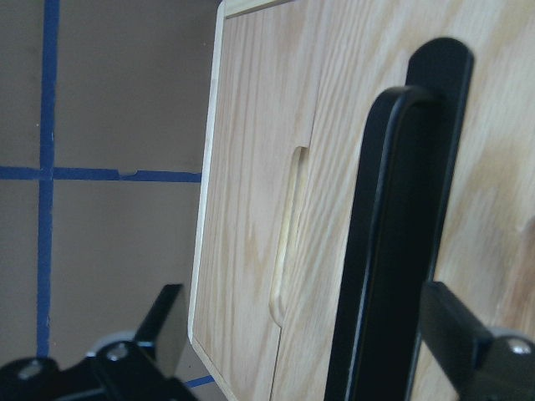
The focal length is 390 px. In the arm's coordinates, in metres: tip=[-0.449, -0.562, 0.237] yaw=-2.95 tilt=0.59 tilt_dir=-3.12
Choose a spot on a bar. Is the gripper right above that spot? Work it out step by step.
Bar: pixel (375, 251)
Spot straight below the gripper: (146, 179)
Offset right in the image ≈ 0.022 m
Offset up in the image ≈ 0.019 m, ignoring height (the point only appears below the landing spot because of the viewpoint)
Image right, in the arm's axes = (cos(yaw), sin(yaw)) = (cos(-2.95), sin(-2.95)) = (-0.982, -0.190)
Image up, in the arm's axes = (-sin(yaw), cos(yaw)) = (0.190, -0.982)
Move = offset right × image right + offset up × image up = 0.022 × (-0.982, -0.190) + 0.019 × (0.190, -0.982) = (-0.018, -0.023) m
Target = tip + move = (-0.449, -0.562) + (-0.018, -0.023) = (-0.467, -0.585) m
Length of the move = √((-0.018)² + (-0.023)²) = 0.029 m
Lined up (within 0.02 m)? 0.029 ≥ 0.02, so no
